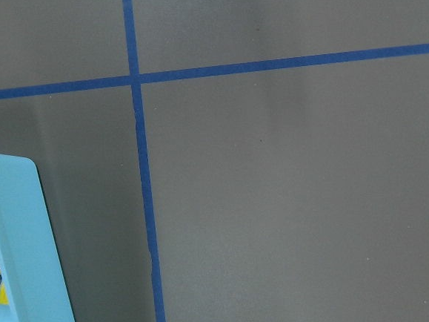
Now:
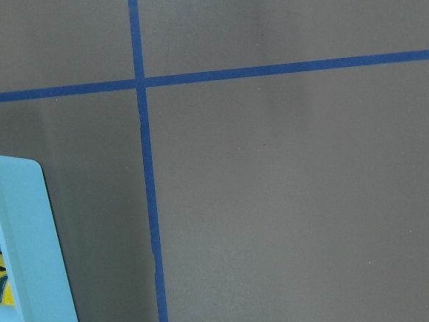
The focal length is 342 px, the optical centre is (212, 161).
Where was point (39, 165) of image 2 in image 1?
[34, 164]
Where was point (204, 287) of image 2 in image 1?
[202, 285]
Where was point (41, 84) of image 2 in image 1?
[35, 82]
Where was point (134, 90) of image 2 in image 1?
[129, 86]
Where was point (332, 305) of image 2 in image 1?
[330, 302]
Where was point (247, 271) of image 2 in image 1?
[244, 269]
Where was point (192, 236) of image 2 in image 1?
[189, 233]
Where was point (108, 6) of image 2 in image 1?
[102, 1]
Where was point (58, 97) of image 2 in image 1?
[52, 94]
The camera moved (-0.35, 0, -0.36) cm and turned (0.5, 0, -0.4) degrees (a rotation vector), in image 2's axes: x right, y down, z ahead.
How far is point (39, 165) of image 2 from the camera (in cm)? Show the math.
In image 1: (34, 164)
Lens distortion: small
Corrected for the turn = (34, 164) rotated by (-0.5, 0, 0.4) degrees = (34, 166)
Disparity in x = 34 − 39 = -5 px, too small to triangulate
Estimated depth ≈ 35.4 cm
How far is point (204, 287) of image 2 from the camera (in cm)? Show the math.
In image 1: (202, 285)
Lens distortion: small
Corrected for the turn = (202, 285) rotated by (-0.5, 0, 0.4) degrees = (201, 288)
Disparity in x = 201 − 204 = -3 px, too small to triangulate
Estimated depth ≈ 37.0 cm
